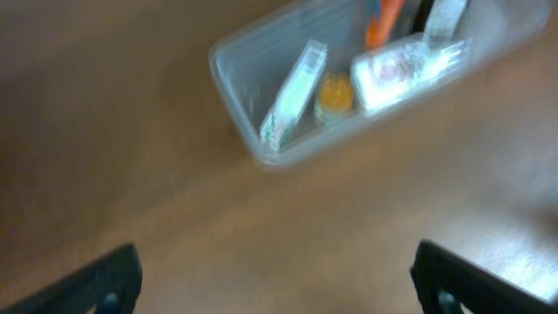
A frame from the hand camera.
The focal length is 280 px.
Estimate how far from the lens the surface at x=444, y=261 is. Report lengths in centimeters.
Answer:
7.8 centimeters
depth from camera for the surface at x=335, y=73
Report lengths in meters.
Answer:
0.383 meters
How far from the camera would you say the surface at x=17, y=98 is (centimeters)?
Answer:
39.9 centimeters
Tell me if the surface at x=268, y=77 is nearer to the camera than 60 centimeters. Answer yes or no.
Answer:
Yes
